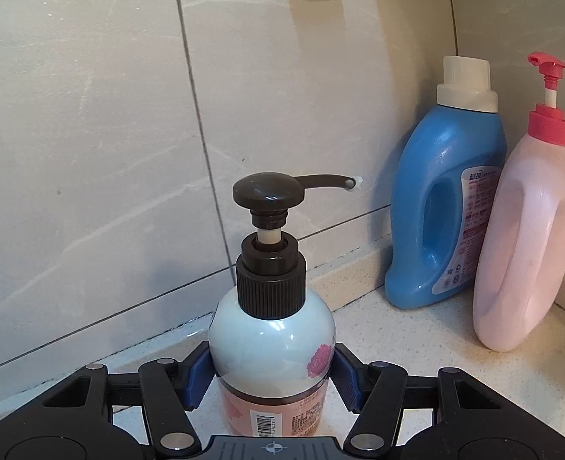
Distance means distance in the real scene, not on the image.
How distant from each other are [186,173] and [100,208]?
0.197 feet

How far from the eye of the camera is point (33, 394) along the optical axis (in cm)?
17.2

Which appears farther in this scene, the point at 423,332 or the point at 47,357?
the point at 423,332

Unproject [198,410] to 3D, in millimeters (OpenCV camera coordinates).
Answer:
(-64, 136, 214)

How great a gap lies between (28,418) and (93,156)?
0.516ft

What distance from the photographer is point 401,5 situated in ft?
0.779

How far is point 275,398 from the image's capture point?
11.0 centimetres

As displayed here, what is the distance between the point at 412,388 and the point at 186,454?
6.7 cm

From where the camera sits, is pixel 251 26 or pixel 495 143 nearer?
pixel 251 26

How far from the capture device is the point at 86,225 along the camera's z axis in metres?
0.177

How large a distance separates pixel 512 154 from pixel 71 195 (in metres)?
0.310

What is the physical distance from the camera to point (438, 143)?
229 millimetres

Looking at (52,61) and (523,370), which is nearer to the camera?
(52,61)

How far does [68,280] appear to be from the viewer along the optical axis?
7.04 inches

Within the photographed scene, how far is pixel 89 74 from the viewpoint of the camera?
0.484 feet

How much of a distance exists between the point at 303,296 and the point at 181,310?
0.151 m

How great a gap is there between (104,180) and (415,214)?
0.224 meters

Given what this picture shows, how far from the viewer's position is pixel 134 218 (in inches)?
7.59

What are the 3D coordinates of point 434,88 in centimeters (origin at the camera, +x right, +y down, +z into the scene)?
(16.0, -15.4, 29.4)

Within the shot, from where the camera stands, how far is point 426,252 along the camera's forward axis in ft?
0.865

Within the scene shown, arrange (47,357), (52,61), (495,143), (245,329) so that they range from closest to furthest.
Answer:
(245,329) < (52,61) < (47,357) < (495,143)

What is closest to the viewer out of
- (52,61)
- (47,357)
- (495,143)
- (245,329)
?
(245,329)

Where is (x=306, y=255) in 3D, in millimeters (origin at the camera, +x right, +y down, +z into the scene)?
(21, 22, 279)
